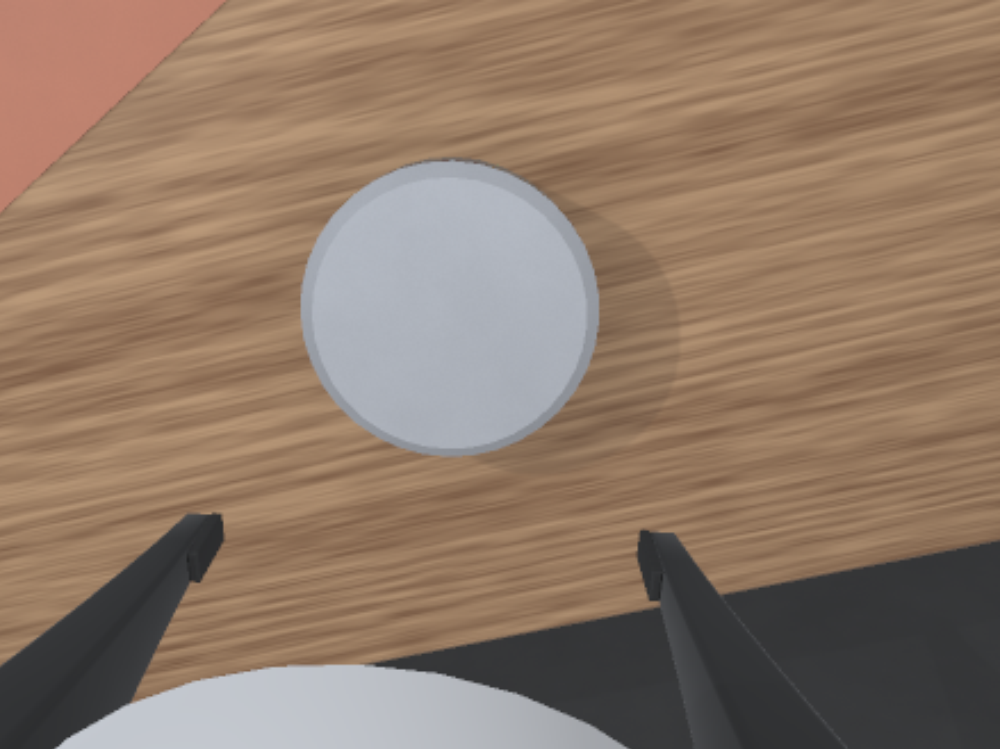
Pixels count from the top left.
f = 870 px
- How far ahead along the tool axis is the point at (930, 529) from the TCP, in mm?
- Roughly 120mm.
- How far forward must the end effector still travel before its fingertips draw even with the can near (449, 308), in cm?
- Roughly 8.6cm.
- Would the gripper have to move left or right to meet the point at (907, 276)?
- Right.
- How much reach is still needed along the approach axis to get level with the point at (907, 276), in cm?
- Roughly 12.4cm.
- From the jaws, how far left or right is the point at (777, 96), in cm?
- 9.5cm to the right.
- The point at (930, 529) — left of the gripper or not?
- No.
